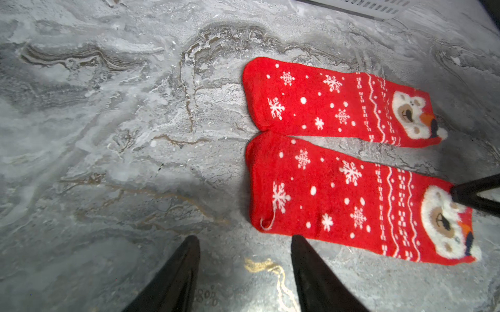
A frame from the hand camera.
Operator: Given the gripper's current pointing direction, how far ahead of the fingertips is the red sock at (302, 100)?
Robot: 12.8 centimetres
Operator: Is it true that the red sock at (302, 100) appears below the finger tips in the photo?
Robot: no
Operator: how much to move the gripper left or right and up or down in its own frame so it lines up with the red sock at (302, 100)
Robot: right: 6.1 centimetres and up: 4.7 centimetres
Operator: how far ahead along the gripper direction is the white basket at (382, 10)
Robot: 24.8 centimetres
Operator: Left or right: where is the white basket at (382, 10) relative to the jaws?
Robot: right
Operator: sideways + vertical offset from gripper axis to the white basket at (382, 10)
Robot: right: 19.8 centimetres and up: 14.2 centimetres
